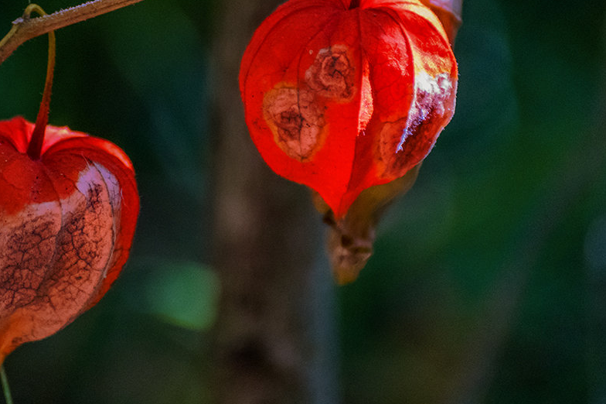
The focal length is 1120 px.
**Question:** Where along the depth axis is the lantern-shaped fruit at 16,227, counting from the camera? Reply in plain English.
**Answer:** Roughly 21.5 cm from the viewpoint.

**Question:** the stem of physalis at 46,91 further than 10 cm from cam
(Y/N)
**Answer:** Y

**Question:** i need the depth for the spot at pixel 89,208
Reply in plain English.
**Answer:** The spot at pixel 89,208 sits about 22.2 cm away.

